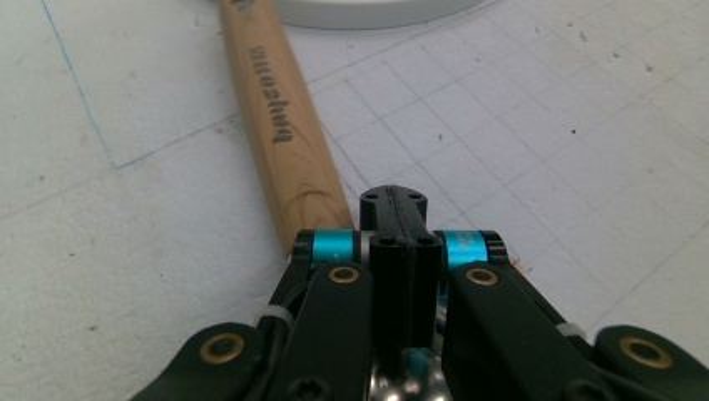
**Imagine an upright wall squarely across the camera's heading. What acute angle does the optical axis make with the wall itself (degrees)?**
29

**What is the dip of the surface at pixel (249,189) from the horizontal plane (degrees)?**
0

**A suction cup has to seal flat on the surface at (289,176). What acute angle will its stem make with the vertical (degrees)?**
11

